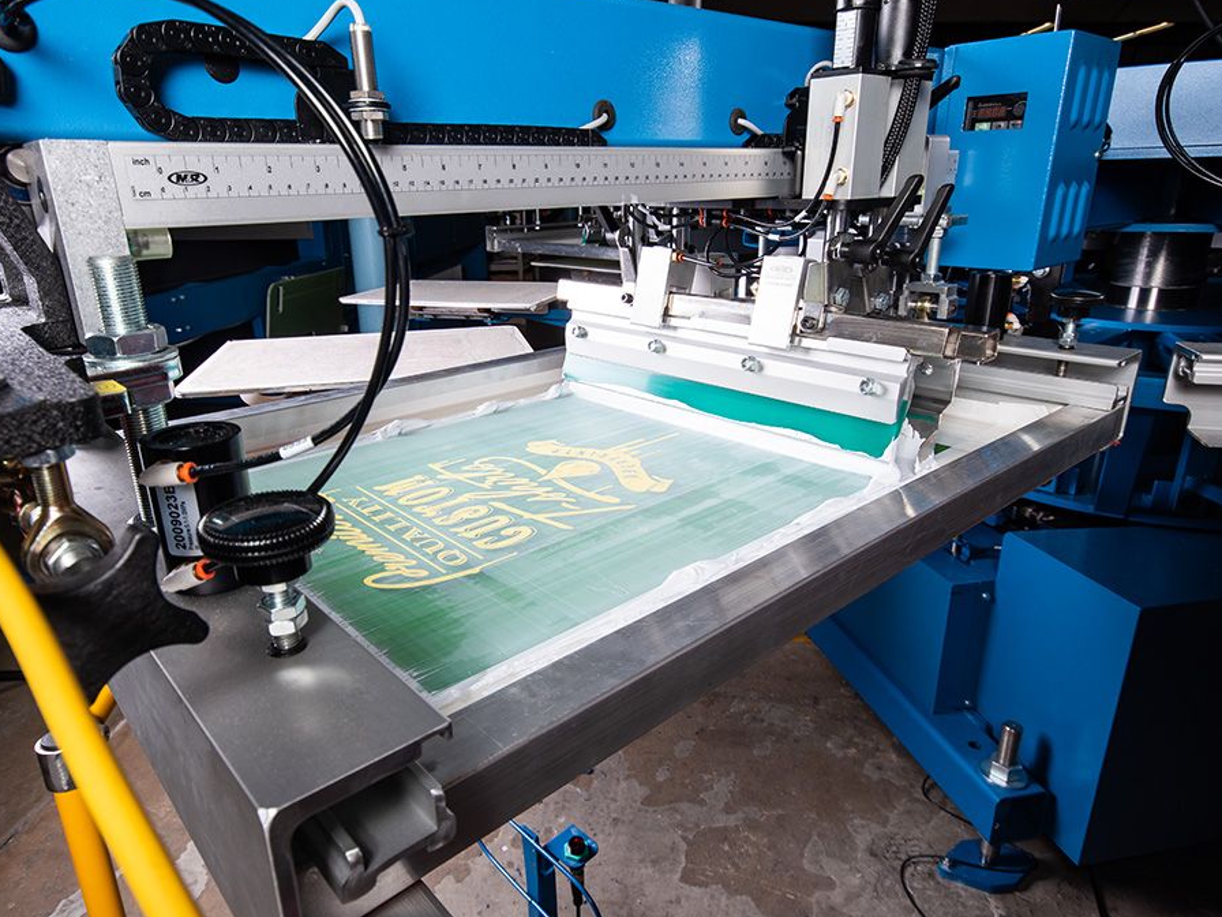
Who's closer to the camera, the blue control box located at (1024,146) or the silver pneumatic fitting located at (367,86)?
Closer: the silver pneumatic fitting
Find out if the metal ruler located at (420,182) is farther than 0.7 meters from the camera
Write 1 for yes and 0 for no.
0
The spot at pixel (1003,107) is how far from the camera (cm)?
About 92.2 centimeters.
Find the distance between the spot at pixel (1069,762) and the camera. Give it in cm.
84.3 centimeters.
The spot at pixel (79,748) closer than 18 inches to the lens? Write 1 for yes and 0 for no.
1
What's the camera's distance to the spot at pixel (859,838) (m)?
The depth is 1.000 meters.
